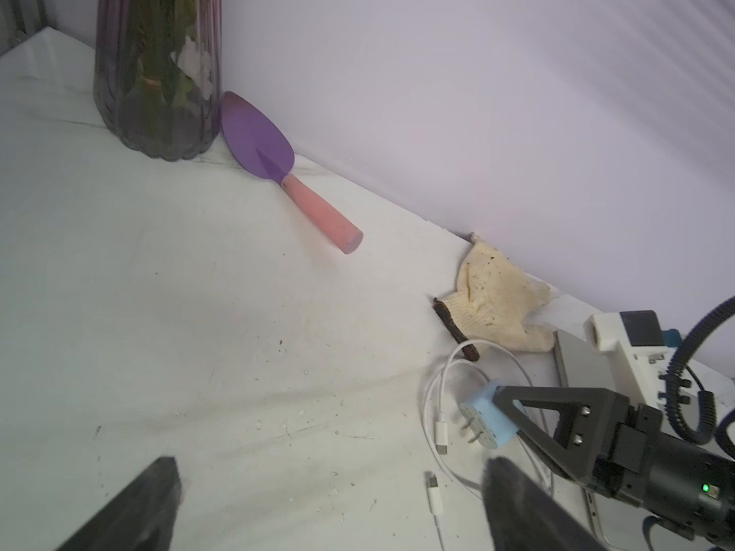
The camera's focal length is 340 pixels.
Q: Has the point at column 368, row 436 got more than 20 cm of space between it and the camera? (yes/no)
A: yes
Q: Has the point at column 344, row 365 got more than 54 cm of space between it and the camera? (yes/no)
A: no
Q: Has the point at column 336, row 469 got more than 15 cm of space between it and the camera? (yes/no)
A: yes
Q: Has the point at column 578, row 298 got more than 120 cm of space between it and the camera? (yes/no)
A: no
Q: Has the point at column 316, row 435 got more than 43 cm of space between it and the camera? (yes/no)
A: no
